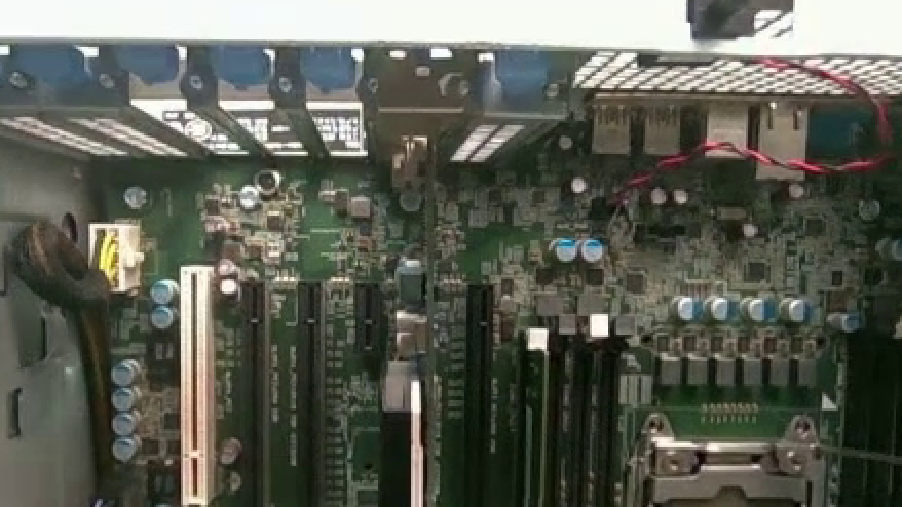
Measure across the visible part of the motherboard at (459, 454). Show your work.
True size ≈ 26.4 cm
Endpoints: (143, 484), (843, 418)
Apparent size = √((843 - 143)² + (484 - 418)²) = 703 px
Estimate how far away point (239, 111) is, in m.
0.203
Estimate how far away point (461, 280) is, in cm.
29.9
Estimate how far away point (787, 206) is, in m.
0.298
